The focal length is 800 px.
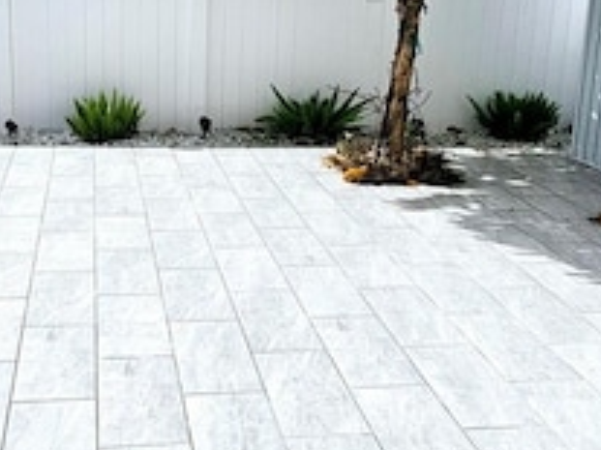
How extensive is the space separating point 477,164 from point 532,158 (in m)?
0.57

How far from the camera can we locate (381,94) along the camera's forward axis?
740cm

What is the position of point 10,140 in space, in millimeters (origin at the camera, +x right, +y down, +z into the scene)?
(-2467, -712, 6449)

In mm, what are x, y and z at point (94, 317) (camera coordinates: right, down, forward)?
(-899, 393, 3405)

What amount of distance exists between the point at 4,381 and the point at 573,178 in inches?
185

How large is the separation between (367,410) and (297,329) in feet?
2.13

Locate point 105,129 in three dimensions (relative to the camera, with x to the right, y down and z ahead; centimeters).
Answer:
(-164, -81, 647)

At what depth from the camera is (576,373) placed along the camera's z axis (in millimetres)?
3276

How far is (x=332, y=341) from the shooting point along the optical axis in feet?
11.1

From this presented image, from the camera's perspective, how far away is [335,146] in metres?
6.83

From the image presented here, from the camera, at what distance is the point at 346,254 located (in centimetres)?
439

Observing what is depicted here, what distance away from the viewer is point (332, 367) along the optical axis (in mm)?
3167

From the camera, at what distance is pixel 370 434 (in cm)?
275

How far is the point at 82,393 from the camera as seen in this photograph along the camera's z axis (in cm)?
282

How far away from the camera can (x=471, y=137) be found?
7.54 meters

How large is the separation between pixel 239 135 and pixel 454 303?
367 cm
